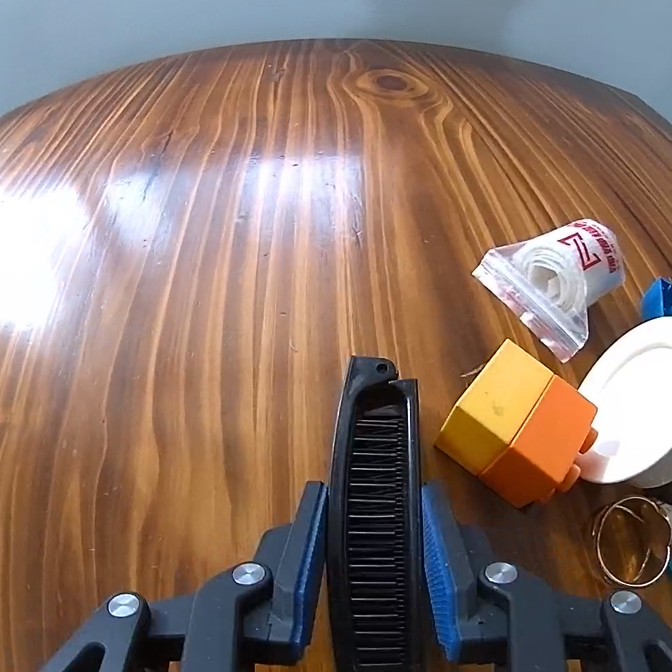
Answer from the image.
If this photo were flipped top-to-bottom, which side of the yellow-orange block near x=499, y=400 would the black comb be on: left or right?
Left.

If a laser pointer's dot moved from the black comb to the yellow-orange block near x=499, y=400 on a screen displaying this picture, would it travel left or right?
Right.

